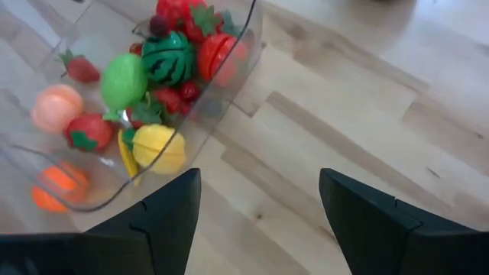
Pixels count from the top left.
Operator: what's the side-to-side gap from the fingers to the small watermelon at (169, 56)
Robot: Left by 90 mm.
